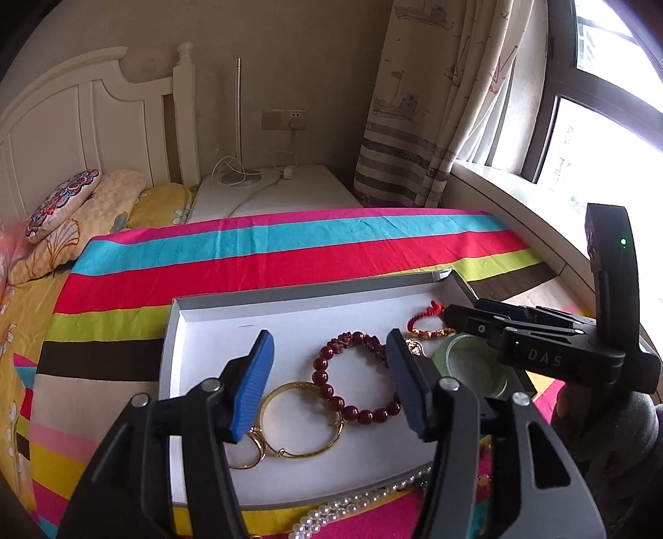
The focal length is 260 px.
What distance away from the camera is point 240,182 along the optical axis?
81.5 centimetres

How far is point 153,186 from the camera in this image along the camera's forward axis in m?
0.794

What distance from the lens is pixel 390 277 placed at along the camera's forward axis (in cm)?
25.0

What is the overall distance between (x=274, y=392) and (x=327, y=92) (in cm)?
103.8

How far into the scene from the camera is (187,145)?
0.755 m

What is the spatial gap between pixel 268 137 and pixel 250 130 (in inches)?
3.11

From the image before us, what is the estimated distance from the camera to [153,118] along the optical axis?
638 millimetres

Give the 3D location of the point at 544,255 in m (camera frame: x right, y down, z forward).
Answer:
(0.437, -0.035, 0.384)

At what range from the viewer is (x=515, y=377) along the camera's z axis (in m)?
0.175

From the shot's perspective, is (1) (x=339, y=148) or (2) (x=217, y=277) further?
(1) (x=339, y=148)

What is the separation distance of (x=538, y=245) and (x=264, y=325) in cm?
53.0

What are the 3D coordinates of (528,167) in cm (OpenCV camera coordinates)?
(73.7, -39.2, 67.5)

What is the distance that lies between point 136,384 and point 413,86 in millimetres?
909

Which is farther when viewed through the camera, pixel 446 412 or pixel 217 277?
pixel 217 277

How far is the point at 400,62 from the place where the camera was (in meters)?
0.571

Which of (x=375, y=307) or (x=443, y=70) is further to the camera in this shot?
(x=443, y=70)

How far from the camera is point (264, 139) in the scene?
0.886 metres

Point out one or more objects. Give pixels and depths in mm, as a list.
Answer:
- tray [289,297]: 230 mm
